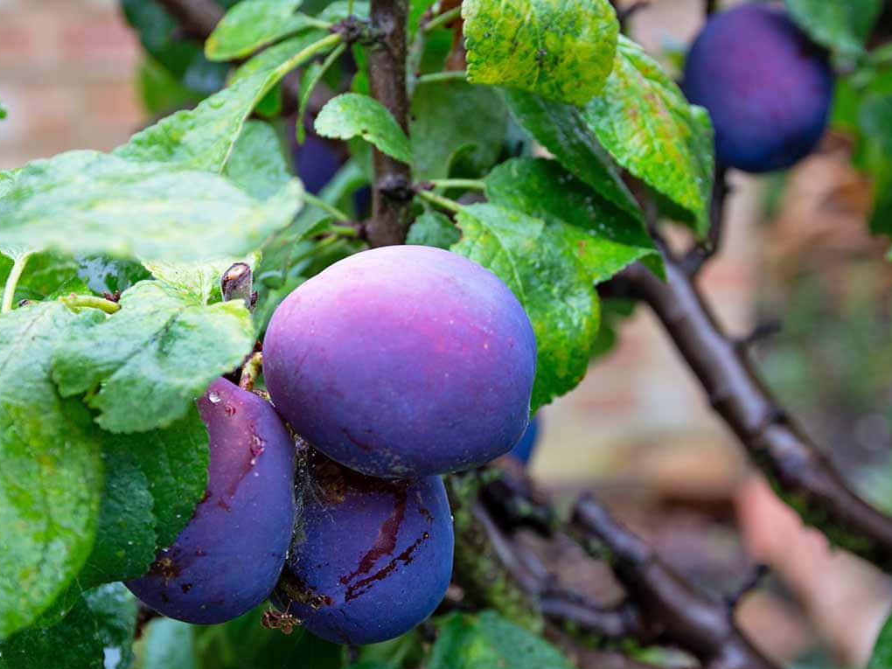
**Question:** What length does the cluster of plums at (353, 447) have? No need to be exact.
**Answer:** 79 millimetres

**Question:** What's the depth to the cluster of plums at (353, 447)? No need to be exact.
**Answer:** 330 millimetres

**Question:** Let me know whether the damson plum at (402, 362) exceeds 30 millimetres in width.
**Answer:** Yes

